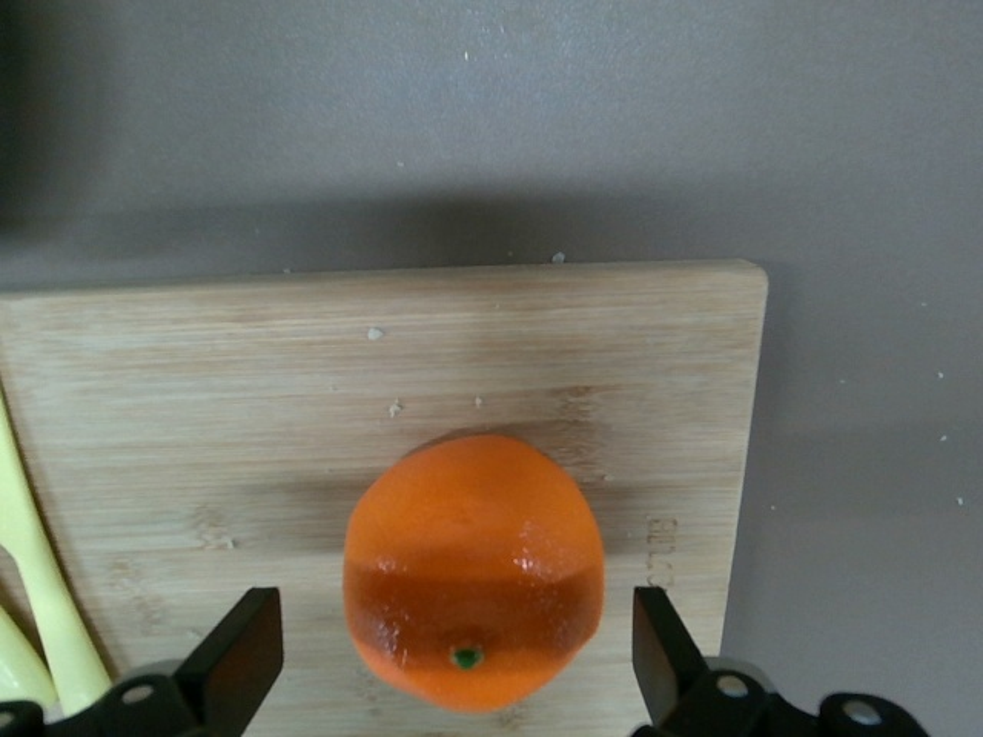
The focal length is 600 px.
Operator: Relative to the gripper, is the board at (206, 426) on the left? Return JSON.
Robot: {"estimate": true}
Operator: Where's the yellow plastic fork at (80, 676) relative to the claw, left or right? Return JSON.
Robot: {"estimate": "left"}
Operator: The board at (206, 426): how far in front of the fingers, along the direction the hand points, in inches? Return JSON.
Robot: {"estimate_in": 1.0}
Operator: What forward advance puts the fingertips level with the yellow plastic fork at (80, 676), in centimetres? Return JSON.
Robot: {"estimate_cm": 4.8}
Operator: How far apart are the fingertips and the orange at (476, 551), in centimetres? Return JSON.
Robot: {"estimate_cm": 2.9}
